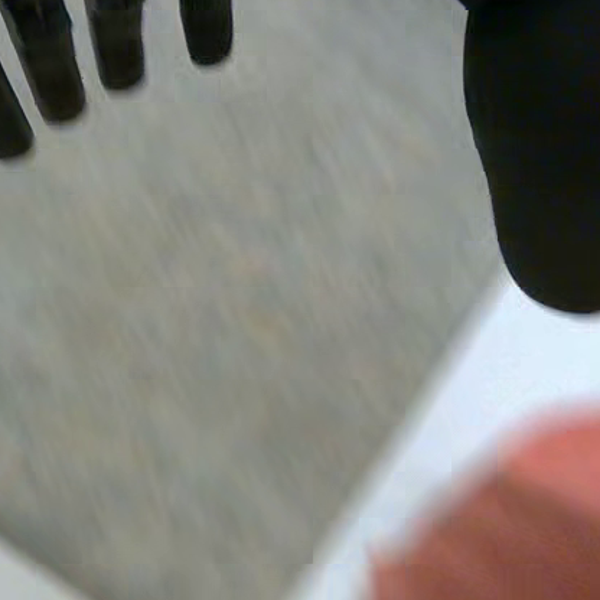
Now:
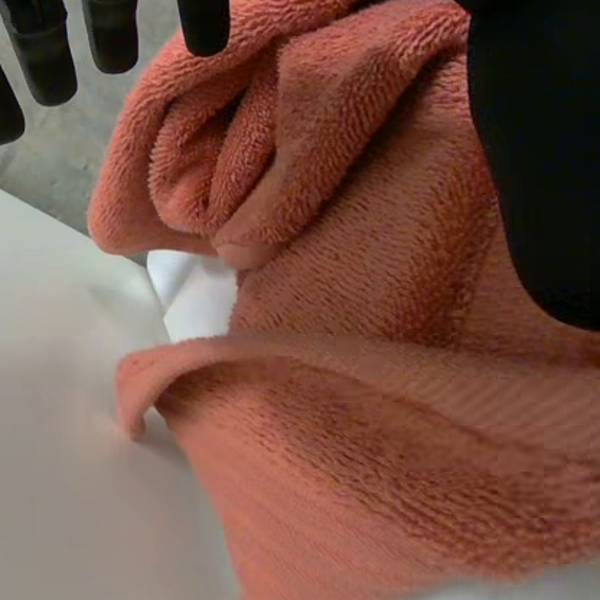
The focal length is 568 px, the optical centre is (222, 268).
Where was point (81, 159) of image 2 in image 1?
[186, 573]
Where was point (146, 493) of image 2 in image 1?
out of view
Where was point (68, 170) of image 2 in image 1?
[171, 585]
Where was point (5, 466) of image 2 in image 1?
out of view
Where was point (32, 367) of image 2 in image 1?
out of view
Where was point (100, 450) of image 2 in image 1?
out of view
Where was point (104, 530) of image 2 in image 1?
out of view
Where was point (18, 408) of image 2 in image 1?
out of view
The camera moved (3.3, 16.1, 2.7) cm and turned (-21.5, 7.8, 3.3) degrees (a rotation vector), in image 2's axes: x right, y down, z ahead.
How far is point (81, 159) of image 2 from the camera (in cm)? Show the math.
Match in image 1: (186, 573)
Lens distortion: small
Corrected for the turn = (186, 573) rotated by (21.5, -7.8, -3.3) degrees = (125, 341)
Parallax in y = 341 - 159 = 182 px
Pixels from centre = 341 - 268 = 73 px
Depth = (focal length * move down - pixels from centre * move ahead) / parallax = (568 * 16.1 - 73 * 2.7) / 182 = (9144.8 - 197.1) / 182 = 8947.7 / 182 = 49.2 cm
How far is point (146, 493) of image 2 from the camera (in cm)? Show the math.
Match in image 1: out of view, so can't triangulate
Depth: about 19.6 cm
